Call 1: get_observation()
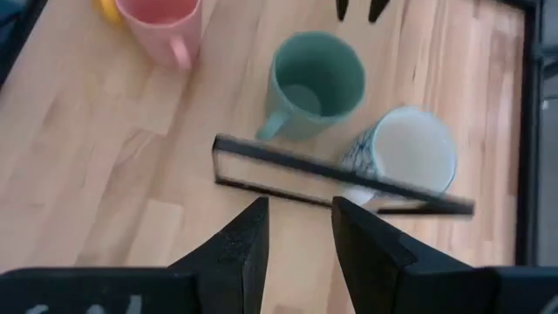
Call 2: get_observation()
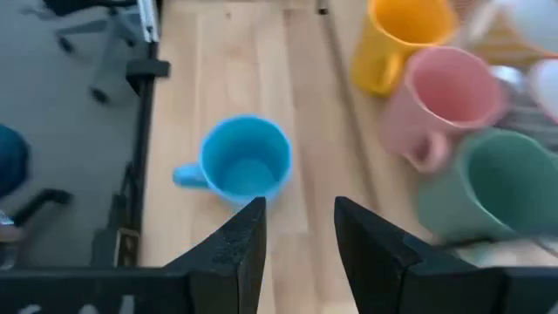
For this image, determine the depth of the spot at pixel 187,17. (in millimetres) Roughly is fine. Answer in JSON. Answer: {"answer_mm": 446}
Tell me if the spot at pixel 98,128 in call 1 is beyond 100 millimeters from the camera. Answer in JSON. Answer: {"answer": true}
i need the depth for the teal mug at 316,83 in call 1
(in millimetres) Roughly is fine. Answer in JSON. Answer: {"answer_mm": 362}
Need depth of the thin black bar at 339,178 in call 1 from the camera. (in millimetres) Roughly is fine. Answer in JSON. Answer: {"answer_mm": 196}
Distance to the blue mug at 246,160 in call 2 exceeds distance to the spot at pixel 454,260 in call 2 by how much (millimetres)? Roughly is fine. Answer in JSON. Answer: {"answer_mm": 284}
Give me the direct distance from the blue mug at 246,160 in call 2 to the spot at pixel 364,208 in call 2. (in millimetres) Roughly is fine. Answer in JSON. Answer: {"answer_mm": 260}
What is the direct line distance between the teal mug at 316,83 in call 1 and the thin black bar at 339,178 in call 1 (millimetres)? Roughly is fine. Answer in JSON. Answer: {"answer_mm": 200}
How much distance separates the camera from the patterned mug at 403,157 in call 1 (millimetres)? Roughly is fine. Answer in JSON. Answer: {"answer_mm": 250}
